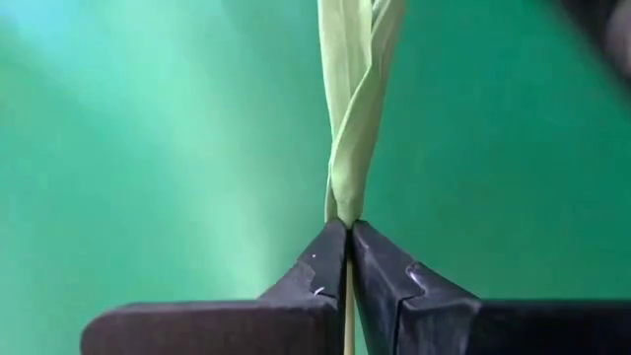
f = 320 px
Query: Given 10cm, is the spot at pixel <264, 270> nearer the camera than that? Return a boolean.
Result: false
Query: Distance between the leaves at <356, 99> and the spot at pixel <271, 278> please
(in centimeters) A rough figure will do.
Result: 12
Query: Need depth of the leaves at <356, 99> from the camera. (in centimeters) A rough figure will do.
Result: 10
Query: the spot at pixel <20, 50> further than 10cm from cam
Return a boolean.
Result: true
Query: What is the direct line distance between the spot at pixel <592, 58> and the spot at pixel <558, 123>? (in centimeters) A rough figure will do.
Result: 5
